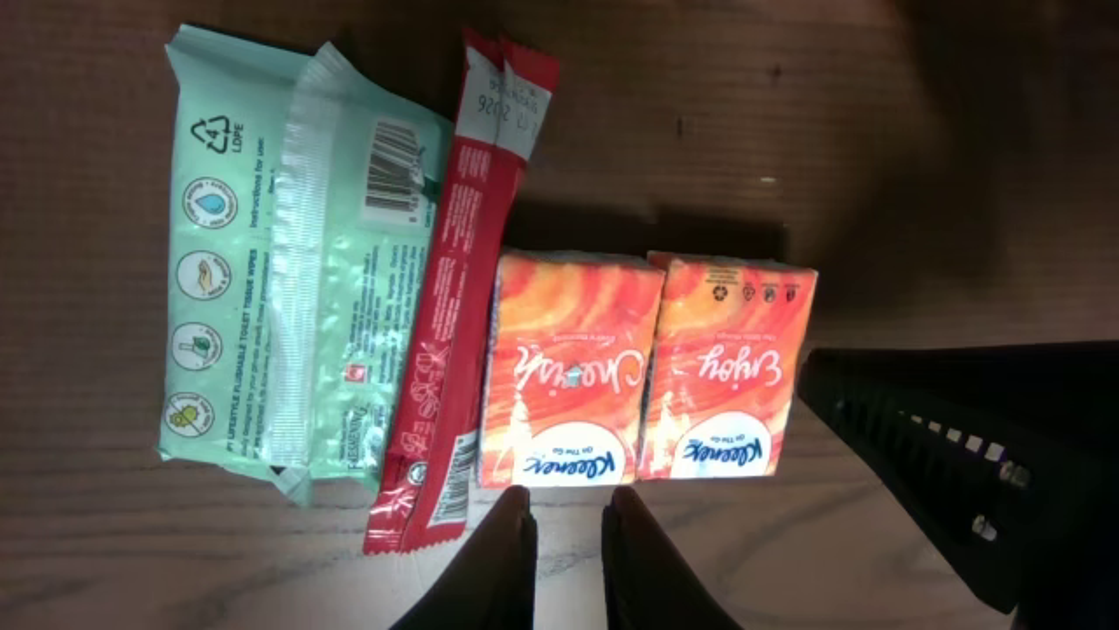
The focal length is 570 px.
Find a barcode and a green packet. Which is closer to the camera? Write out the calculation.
Barcode: pixel (457, 483), depth: about 17.3 cm
Green packet: pixel (308, 151), depth: about 14.4 cm
Compare the depths: 14.4 < 17.3
Closer to the camera: green packet
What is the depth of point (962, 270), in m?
0.228
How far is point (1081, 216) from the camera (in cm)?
23.5
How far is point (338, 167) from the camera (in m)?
0.146
